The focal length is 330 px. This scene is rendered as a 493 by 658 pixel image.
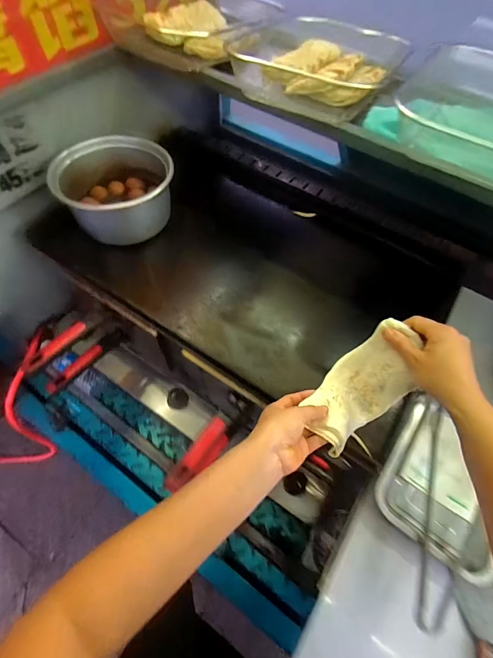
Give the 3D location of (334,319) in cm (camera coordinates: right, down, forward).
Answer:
(17.7, -2.0, 66.9)

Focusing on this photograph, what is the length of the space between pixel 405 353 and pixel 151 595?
0.35m

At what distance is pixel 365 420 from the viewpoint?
470 mm

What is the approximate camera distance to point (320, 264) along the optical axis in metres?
0.74

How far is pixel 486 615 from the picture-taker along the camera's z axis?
1.468ft

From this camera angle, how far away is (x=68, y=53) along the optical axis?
25.08 inches

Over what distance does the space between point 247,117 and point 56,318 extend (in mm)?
864

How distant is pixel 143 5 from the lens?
70.0cm

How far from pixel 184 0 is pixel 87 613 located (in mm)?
1106

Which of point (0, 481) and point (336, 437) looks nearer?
point (336, 437)

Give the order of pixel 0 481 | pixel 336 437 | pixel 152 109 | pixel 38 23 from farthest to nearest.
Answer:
pixel 0 481, pixel 152 109, pixel 38 23, pixel 336 437

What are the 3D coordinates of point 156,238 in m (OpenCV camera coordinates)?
(-0.219, -0.219, 0.803)

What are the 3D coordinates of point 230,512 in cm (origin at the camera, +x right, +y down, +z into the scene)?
(-1.5, 17.9, 32.2)

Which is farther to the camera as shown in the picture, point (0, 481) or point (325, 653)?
point (0, 481)

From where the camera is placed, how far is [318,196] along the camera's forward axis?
0.81 metres

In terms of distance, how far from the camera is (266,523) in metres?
0.76

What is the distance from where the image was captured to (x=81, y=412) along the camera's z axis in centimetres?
85.7

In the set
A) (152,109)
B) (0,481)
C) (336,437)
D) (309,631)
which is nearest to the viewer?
(336,437)

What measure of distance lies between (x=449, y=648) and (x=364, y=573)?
126 mm

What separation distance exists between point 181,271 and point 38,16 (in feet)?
1.63

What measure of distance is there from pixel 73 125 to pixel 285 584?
43.32 inches

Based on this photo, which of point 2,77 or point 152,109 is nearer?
point 2,77

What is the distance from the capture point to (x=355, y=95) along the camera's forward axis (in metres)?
0.57
